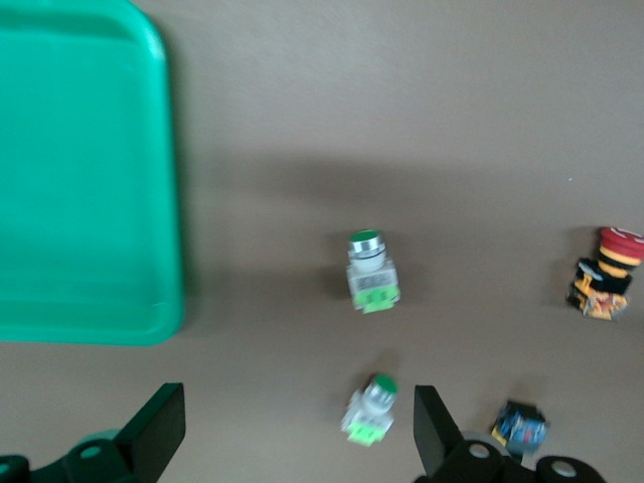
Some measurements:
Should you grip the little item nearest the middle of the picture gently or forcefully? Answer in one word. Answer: Gently
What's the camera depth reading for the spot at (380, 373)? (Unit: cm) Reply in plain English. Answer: Relative to the camera, the spot at (380, 373) sits at a depth of 38.4 centimeters.
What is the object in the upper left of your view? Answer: A green plastic tray
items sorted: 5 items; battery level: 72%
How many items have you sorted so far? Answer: 5 items
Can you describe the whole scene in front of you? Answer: I'm looking down at a plain greyish surface with a green tray partly in view and several small objects scattered outside it. Two of them are white with green ends, one is dark with a red top and orange patterning, and another is dark and blue. The black fingers of my gripper show along the bottom edge.
